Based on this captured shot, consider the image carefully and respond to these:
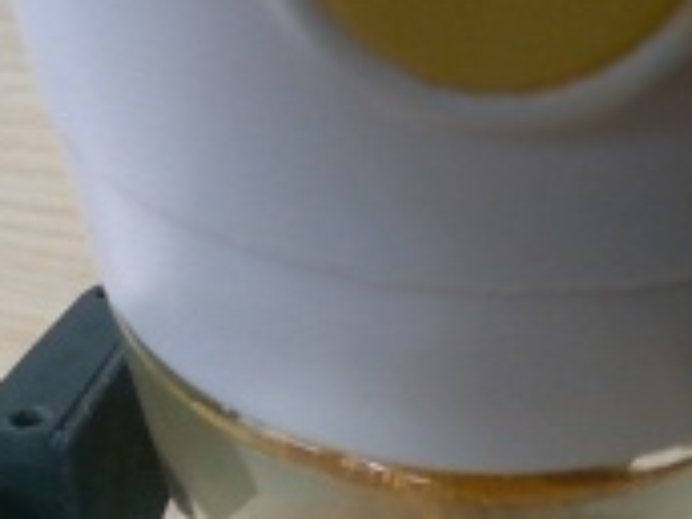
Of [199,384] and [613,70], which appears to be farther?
[199,384]

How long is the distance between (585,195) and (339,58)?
0.015 meters

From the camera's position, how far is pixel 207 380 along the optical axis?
0.061 meters

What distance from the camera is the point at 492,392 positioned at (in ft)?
0.177

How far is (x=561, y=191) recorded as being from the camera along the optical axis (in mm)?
45

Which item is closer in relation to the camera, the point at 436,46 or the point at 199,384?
the point at 436,46

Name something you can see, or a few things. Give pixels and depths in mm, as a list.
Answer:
- white-capped spice jar (468, 283): 49 mm

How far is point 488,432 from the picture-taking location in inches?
2.20

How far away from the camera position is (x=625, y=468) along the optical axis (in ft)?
0.194

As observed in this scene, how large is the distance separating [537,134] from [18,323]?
0.174 metres

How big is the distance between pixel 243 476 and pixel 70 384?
0.065ft

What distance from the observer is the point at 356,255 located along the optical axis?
0.049m

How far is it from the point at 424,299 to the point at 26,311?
0.545 ft

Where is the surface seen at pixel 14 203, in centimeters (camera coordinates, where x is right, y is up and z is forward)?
(-8.6, 1.5, 23.0)

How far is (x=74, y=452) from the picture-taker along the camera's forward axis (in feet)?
0.230

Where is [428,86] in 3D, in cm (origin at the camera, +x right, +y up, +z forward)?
(0.4, 0.8, 4.2)

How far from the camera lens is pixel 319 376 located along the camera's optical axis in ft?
0.183
